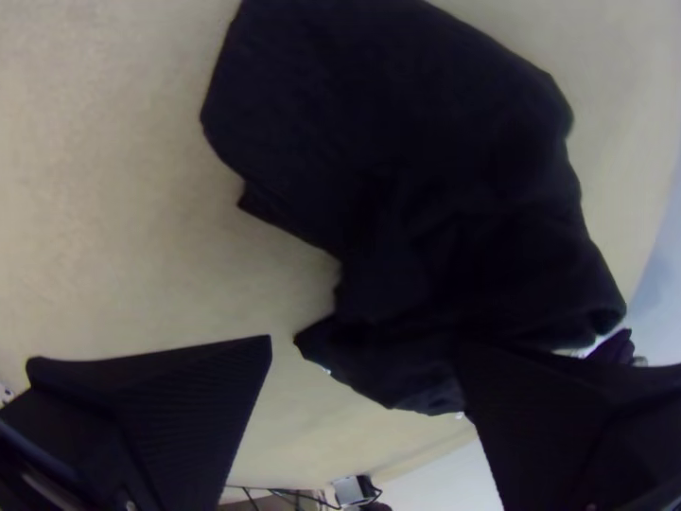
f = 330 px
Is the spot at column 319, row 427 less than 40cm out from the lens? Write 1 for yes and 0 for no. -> 1
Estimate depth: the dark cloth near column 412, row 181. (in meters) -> 0.119m
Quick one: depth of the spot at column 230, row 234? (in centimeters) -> 13.7cm
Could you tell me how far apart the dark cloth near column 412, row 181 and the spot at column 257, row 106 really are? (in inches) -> 2.5in
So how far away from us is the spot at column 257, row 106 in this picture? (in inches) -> 3.9in
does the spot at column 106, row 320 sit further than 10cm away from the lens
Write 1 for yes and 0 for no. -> 1
